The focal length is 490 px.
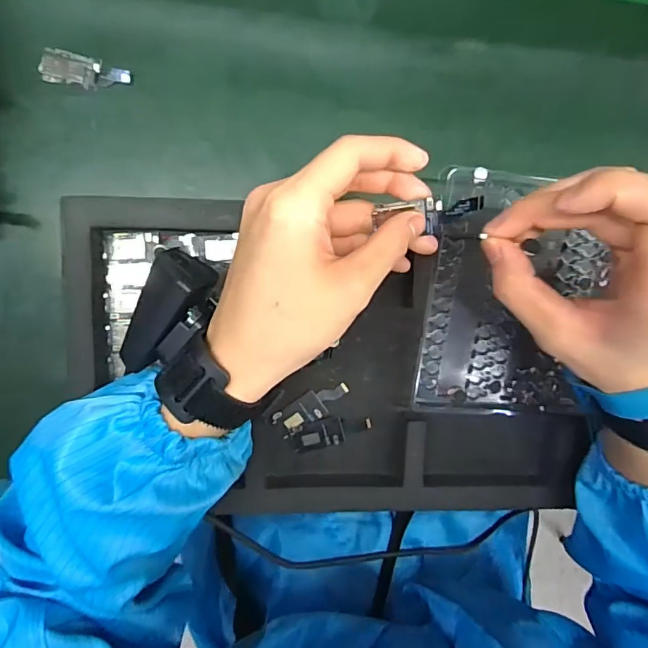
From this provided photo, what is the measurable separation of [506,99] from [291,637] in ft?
1.319

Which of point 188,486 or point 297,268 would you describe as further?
point 188,486

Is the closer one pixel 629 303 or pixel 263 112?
pixel 629 303

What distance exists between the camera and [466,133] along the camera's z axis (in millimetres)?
369

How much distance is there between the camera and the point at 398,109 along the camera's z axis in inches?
14.32

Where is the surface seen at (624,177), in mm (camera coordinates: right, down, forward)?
(114, -56, 185)

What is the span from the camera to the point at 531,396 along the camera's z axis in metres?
0.366

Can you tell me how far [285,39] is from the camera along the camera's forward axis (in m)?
0.354

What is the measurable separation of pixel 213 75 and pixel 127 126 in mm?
73

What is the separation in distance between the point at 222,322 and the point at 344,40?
0.244 m

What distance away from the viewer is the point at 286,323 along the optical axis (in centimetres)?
23.1

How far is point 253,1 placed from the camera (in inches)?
13.66

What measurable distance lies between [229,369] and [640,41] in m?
0.385

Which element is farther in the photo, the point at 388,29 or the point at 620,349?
the point at 388,29

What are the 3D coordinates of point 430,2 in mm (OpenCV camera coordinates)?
(74, -224, 338)

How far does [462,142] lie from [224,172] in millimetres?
182

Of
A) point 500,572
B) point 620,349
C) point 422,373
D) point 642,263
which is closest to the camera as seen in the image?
point 642,263

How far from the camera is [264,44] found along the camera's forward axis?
0.355m

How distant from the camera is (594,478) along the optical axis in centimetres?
32.3

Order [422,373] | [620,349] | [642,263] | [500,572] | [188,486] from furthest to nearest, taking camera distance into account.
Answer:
[500,572] → [422,373] → [188,486] → [620,349] → [642,263]

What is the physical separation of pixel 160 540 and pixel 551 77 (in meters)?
0.403

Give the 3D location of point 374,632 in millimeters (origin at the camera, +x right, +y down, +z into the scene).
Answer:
(36, 216, 340)

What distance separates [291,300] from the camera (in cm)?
22.7
